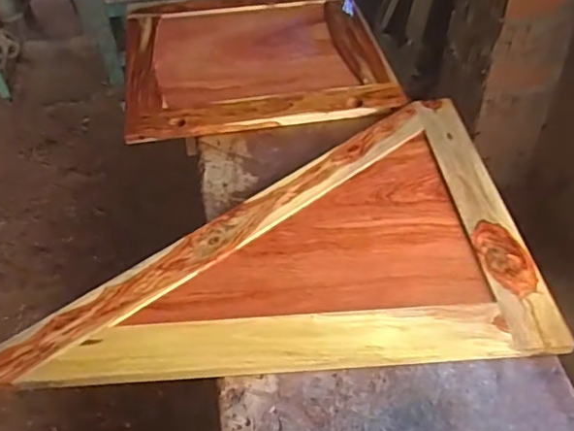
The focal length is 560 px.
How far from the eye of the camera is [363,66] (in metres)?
1.256

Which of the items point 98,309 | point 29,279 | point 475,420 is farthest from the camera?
point 29,279

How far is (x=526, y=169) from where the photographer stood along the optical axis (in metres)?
1.896

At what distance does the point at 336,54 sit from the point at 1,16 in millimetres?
1738

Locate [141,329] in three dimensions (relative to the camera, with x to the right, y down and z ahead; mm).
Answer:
(-210, 164, 799)

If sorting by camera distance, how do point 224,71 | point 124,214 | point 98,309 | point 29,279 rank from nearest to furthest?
point 98,309 → point 224,71 → point 29,279 → point 124,214

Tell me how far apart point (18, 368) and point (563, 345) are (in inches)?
29.35

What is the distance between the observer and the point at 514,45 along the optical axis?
1.566 meters

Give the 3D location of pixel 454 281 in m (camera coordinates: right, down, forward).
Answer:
(0.251, 0.100, 0.851)

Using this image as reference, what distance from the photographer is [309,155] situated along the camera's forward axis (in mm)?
1103

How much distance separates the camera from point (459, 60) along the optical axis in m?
1.798

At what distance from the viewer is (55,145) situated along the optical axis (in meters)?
2.281

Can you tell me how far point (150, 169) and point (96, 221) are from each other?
0.947ft

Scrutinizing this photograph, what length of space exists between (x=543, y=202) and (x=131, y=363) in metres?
1.473

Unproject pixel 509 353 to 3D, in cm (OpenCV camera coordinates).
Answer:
(30.8, 19.2, 78.6)

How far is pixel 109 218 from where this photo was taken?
2011mm

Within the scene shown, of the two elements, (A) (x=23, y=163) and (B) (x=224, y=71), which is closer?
(B) (x=224, y=71)

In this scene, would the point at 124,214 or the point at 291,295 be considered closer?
the point at 291,295

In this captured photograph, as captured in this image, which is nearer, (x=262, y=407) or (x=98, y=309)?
(x=262, y=407)

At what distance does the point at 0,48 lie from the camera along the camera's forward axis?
231.1 cm

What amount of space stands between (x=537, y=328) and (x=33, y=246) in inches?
66.14

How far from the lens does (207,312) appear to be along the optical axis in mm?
827

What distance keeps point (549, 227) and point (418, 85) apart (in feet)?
2.580
